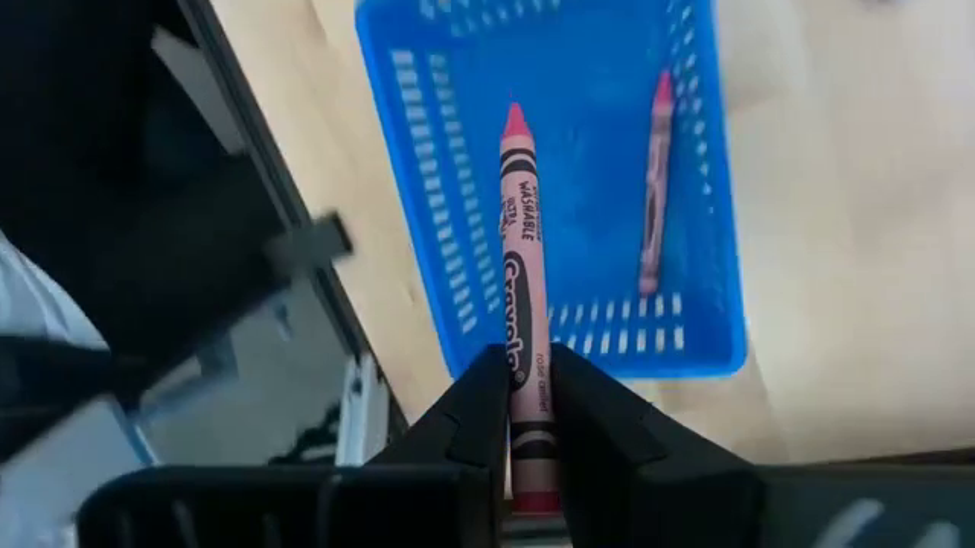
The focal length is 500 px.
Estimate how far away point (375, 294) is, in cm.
27.8
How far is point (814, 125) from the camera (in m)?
0.183
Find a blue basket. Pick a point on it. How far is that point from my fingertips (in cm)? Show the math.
Where the fingertips would meet: at (533, 361), depth ≈ 10.9 cm
Blue basket: at (442, 198), depth ≈ 20.6 cm
Forward = object depth - fingertip depth = 20.6 - 10.9 = 9.7 cm
Right of the fingertips ≈ -2.8 cm
Down from the fingertips ≈ -5.1 cm
Distance = √(forward² + right² + down²) = √(9.7² + (-2.8)² + (-5.1)²) = 11.3 cm
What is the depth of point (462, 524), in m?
0.040
